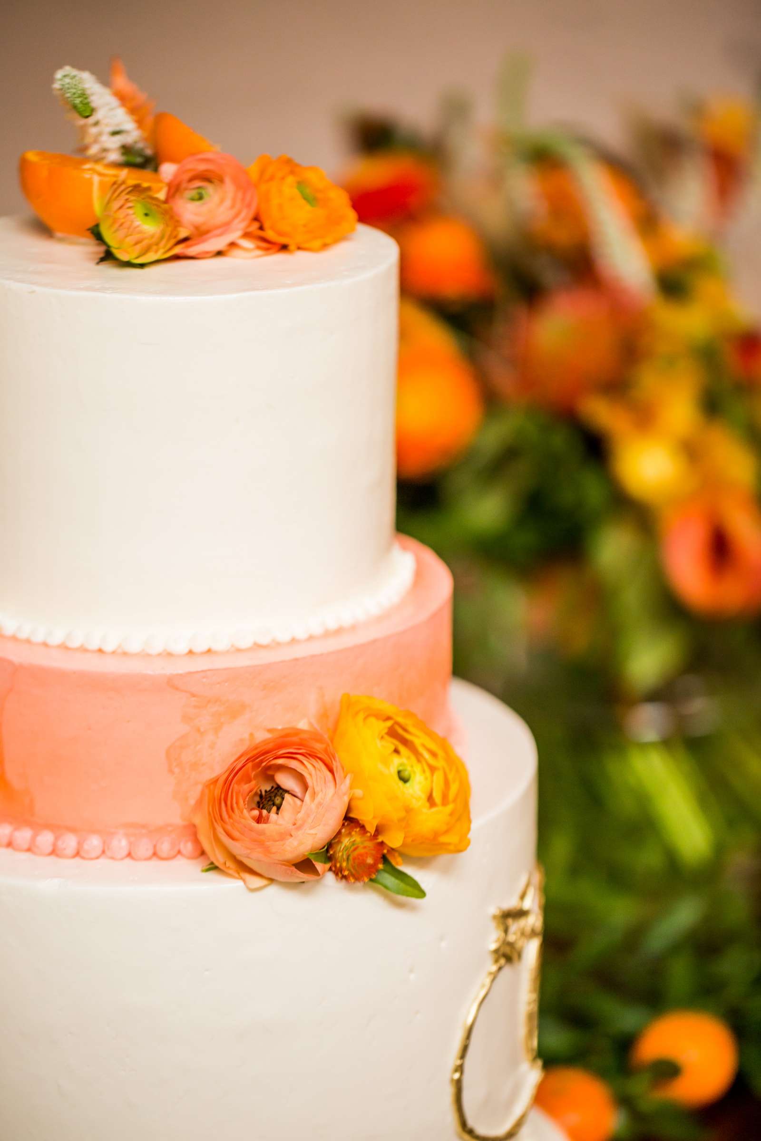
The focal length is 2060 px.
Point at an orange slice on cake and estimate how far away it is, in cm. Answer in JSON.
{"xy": [73, 188], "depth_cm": 73.7}
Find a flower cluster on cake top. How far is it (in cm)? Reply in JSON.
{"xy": [171, 185], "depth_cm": 72.2}
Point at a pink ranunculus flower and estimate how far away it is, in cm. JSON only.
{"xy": [274, 808], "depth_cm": 70.5}
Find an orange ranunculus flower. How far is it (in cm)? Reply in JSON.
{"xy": [403, 778], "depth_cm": 71.4}
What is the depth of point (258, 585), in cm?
72.5
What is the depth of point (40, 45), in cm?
109.6
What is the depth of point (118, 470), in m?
0.701
